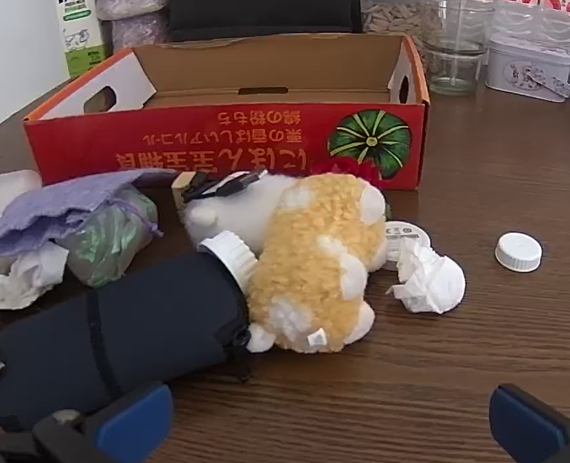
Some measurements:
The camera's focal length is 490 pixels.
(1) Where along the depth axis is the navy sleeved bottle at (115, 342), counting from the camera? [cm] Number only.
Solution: 21.5
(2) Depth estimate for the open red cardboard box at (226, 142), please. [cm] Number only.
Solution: 36.0
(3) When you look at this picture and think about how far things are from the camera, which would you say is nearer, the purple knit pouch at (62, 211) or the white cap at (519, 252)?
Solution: purple knit pouch
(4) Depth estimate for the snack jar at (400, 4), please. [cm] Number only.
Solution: 55.7
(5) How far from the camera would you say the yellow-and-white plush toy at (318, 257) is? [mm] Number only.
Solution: 222
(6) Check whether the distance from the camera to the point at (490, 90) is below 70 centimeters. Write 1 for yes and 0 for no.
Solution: 1
